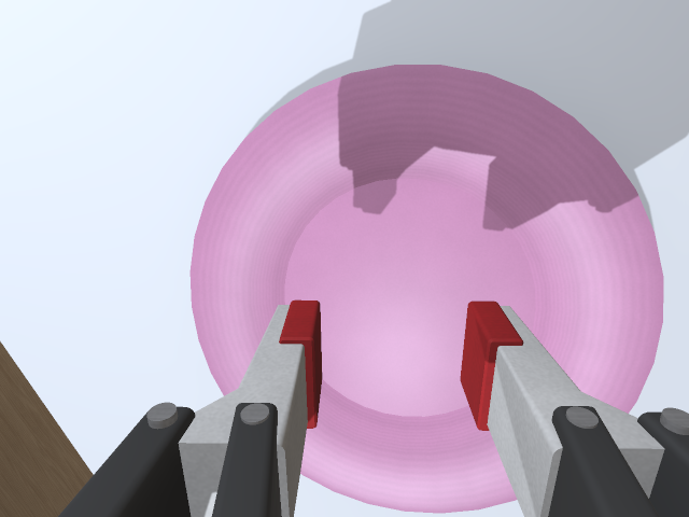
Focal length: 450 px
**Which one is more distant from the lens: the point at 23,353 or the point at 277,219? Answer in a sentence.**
It's the point at 23,353.

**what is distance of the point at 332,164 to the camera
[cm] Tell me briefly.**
Looks like 17.3 centimetres.

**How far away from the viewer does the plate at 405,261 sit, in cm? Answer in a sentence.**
I'd estimate 18.1 centimetres.

